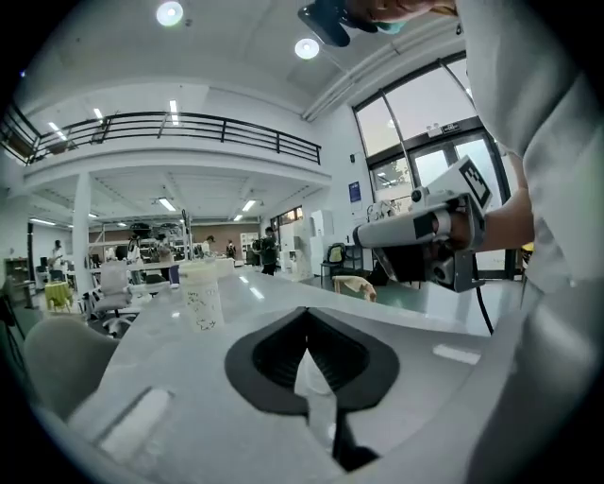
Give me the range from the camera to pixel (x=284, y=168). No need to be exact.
Close to 2.88 meters.

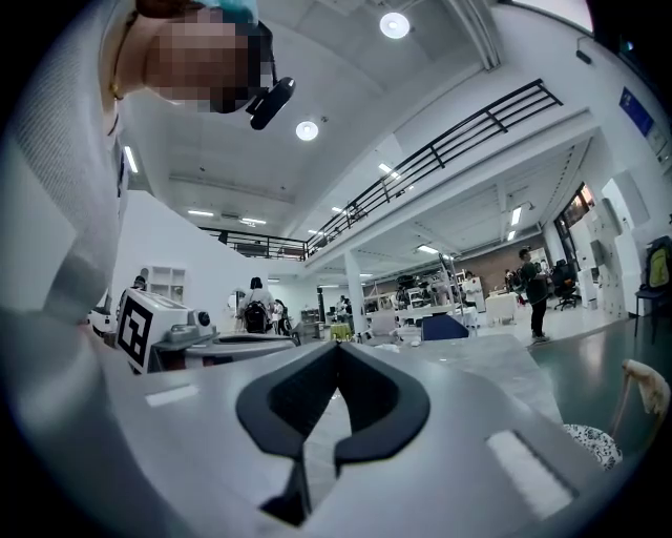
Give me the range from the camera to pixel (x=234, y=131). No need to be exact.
Close to 2.78 meters.

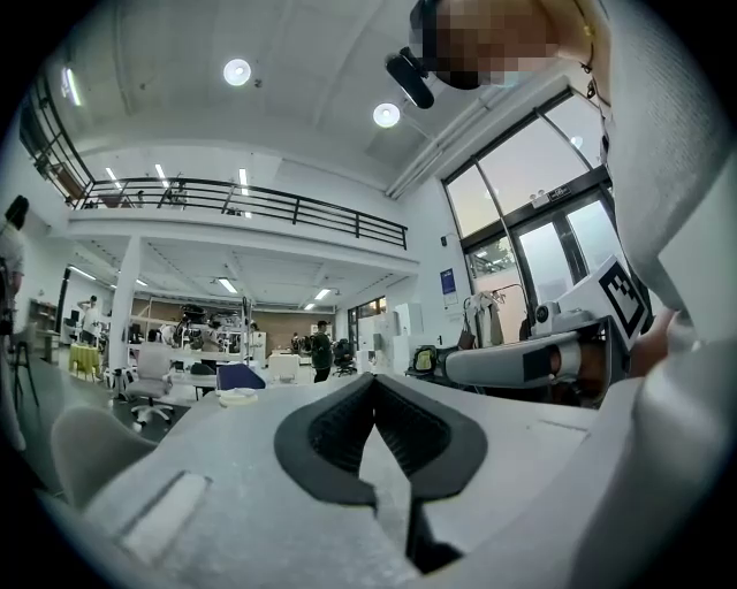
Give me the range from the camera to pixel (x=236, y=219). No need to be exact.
Close to 2.13 meters.

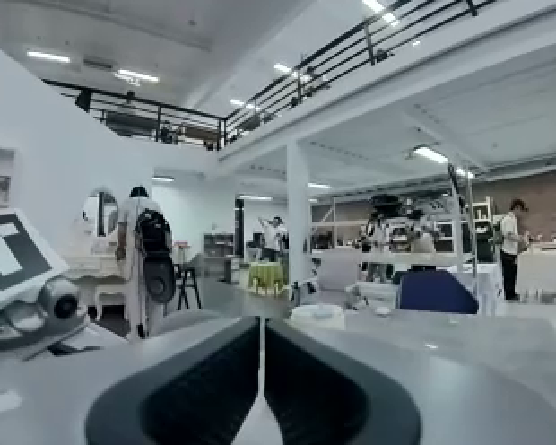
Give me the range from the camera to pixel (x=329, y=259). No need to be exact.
Close to 2.78 meters.

